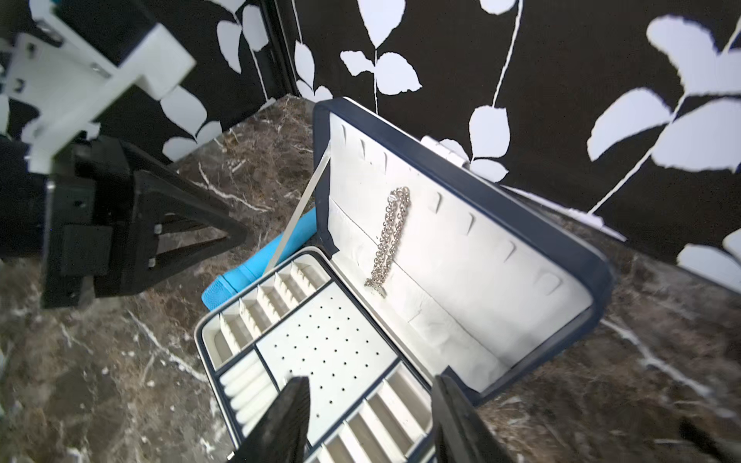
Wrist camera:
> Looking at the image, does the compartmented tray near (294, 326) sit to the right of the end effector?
no
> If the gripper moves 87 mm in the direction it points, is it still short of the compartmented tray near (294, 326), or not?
yes
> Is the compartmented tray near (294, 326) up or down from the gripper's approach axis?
down
